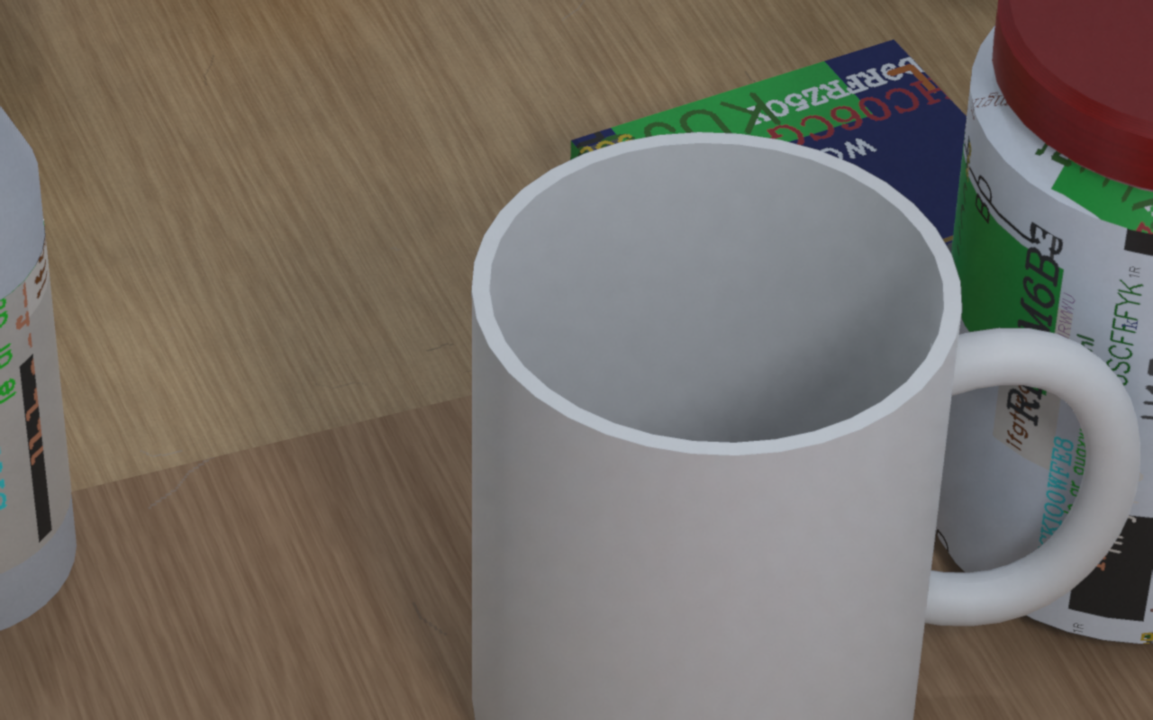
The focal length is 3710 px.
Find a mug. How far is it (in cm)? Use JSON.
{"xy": [738, 349], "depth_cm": 69.8}
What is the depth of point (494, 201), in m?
0.817
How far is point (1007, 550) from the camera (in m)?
0.708
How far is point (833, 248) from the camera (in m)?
0.673
